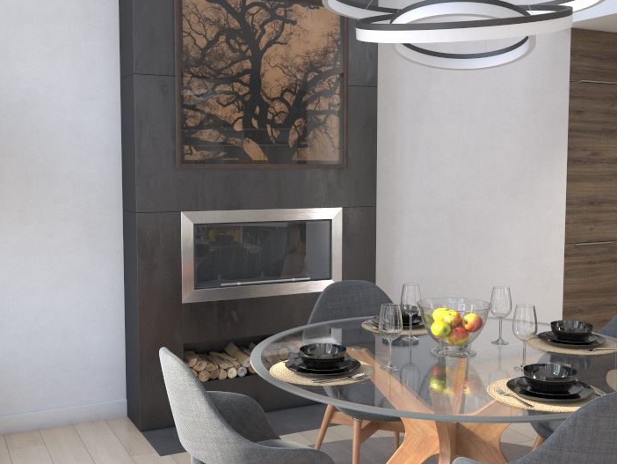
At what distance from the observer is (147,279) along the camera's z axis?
13.9ft

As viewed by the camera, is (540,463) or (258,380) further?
(258,380)

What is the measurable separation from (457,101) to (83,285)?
281 centimetres

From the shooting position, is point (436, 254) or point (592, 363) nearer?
point (592, 363)

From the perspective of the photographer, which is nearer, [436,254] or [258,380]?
[258,380]

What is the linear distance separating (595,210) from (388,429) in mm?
3353

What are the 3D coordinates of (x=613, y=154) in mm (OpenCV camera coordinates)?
(2431, -617, 6161)

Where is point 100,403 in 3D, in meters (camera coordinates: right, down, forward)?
(-1.19, 0.98, 4.50)

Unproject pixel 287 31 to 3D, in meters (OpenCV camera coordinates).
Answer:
(-0.12, -1.15, 4.48)

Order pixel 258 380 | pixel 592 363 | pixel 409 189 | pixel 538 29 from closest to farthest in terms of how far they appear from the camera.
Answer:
pixel 538 29
pixel 592 363
pixel 258 380
pixel 409 189

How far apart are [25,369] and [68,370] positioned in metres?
0.23

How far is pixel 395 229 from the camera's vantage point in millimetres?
5307

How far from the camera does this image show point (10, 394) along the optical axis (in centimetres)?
430

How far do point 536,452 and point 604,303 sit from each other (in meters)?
4.59

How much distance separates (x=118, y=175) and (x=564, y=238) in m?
3.46

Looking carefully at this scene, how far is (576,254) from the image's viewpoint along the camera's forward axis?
6070 millimetres

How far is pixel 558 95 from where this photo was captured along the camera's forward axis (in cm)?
586

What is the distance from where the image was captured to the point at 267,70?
4444 millimetres

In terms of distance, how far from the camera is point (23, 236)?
14.0 ft

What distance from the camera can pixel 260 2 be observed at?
14.4 ft

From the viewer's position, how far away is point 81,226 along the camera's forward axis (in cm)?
439

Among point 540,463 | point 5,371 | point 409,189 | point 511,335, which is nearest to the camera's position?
point 540,463

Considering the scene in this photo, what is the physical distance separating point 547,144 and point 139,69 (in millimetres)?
3199
